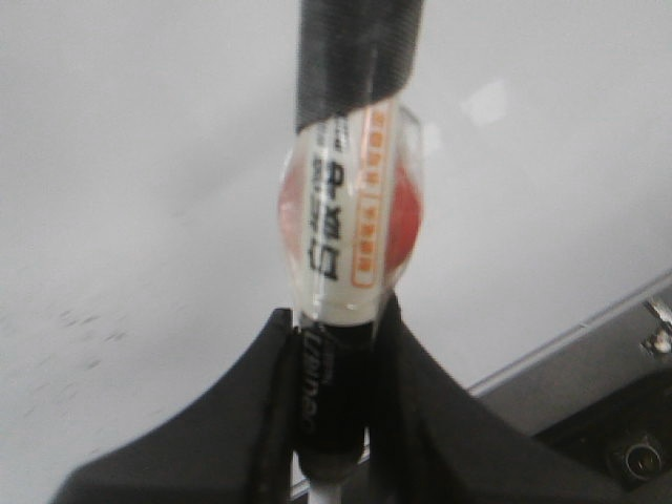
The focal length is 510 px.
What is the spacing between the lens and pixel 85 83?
0.183m

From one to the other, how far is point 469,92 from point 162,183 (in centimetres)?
14.3

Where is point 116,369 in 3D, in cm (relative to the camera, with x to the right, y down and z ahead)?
(-11.5, 7.3, 27.0)

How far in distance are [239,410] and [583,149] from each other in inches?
10.33

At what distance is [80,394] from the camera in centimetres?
27.3

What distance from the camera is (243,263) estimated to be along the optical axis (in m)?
0.255

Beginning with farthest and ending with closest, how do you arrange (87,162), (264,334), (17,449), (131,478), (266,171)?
(17,449)
(266,171)
(87,162)
(264,334)
(131,478)

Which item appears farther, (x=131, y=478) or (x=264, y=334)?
(x=264, y=334)

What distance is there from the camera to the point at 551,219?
0.306 meters

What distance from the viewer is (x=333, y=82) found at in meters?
0.082

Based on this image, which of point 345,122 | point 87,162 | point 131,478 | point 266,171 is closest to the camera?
point 131,478

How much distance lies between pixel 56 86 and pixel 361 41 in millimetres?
145

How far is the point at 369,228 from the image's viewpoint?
0.291 ft

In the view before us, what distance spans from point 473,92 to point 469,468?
7.96 inches

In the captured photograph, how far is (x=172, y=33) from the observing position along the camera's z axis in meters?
0.182

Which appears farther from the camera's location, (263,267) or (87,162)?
(263,267)

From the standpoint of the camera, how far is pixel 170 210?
22.4 cm

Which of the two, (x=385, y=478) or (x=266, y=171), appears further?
(x=266, y=171)

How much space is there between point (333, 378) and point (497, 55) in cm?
18.3

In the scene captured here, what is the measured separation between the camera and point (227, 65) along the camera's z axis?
0.195 metres

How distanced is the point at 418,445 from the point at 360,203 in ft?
0.126

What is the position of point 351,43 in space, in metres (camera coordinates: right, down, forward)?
(0.002, -0.028, 0.079)

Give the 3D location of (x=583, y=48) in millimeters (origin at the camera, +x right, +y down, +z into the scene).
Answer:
(116, -84, 244)
